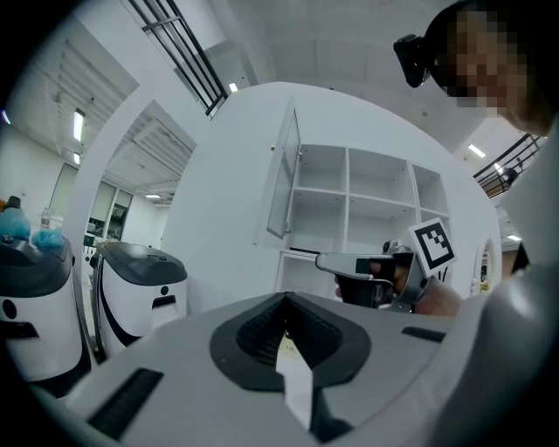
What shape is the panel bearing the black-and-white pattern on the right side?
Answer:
The patterned panel is square.
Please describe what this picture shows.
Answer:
A fisheye view of a bright indoor space shows a dark-tipped gripper in the foreground, a person holding a device with a black-and-white marker at the right, a white shelving unit against a wall, and rounded white and grey machines at the left.
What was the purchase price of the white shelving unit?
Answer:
The price of the shelving unit cannot be determined from the photo.
camera to the door at (280, 188) distance pls
Answer in centimetres.
Answer:
44.5
